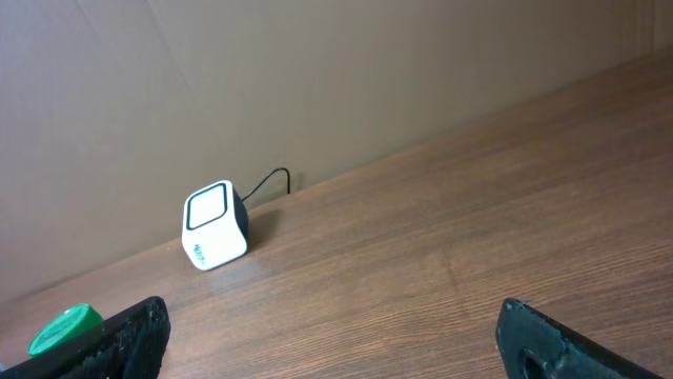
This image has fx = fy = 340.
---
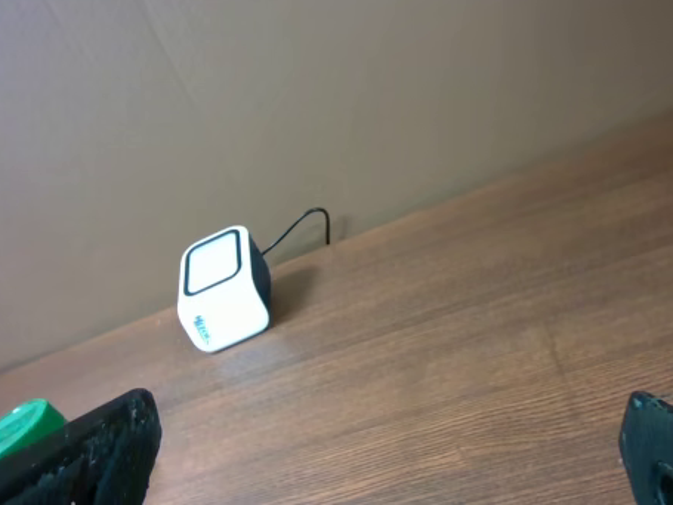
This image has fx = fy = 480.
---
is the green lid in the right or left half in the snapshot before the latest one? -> Left.
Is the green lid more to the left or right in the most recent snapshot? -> Left.
